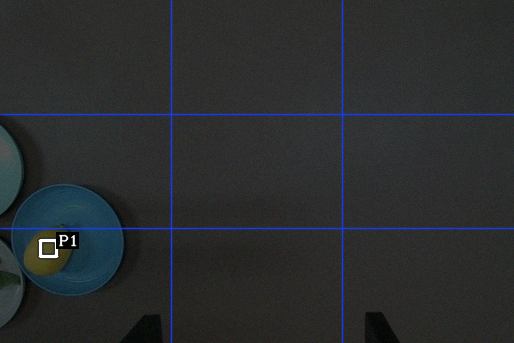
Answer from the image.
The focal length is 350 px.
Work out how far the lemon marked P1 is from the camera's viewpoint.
Its depth is about 55 cm.
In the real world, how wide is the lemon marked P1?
Roughly 6 cm.
